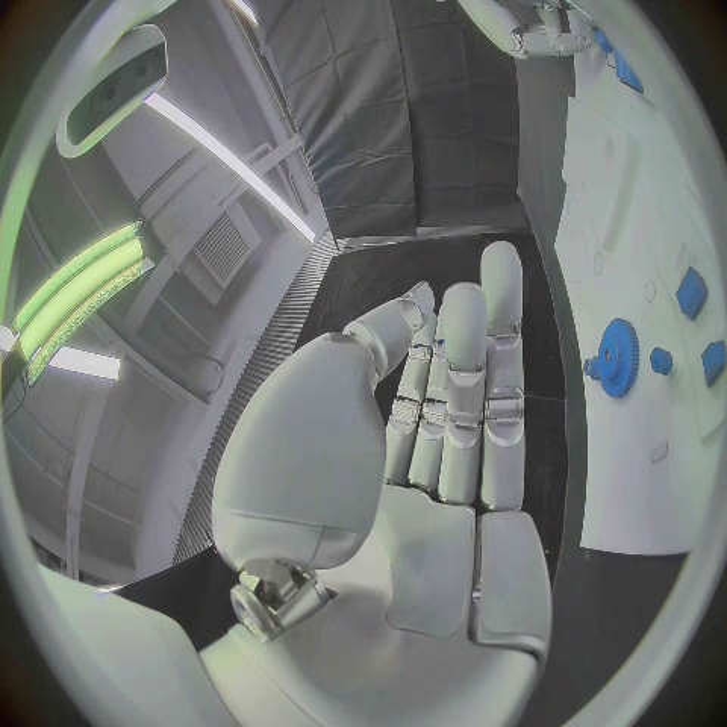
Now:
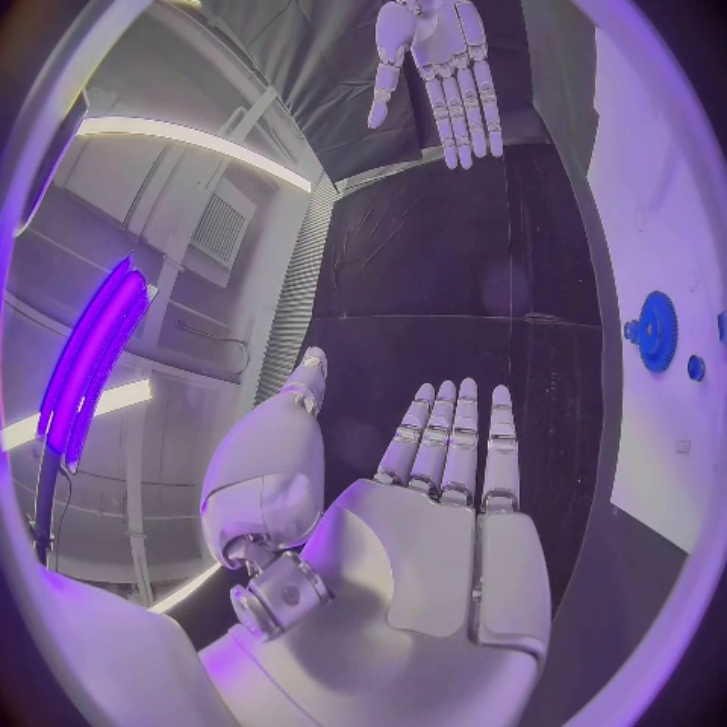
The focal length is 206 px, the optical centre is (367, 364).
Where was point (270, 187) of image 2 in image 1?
[277, 227]
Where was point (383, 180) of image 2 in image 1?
[379, 248]
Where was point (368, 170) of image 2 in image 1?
[368, 236]
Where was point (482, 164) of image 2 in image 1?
[470, 247]
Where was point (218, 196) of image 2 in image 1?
[229, 216]
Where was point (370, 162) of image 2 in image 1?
[370, 229]
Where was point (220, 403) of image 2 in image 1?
[185, 416]
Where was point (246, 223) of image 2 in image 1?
[248, 252]
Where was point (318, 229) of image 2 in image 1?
[313, 277]
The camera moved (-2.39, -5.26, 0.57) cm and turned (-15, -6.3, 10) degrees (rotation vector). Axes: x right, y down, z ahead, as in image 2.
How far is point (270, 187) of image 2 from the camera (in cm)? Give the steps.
Match in image 1: (277, 227)
Lens distortion: too large to triangulate
Estimated depth ≈ 173.6 cm
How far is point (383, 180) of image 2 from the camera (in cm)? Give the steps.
Match in image 1: (379, 248)
Lens distortion: too large to triangulate
Estimated depth ≈ 114.8 cm
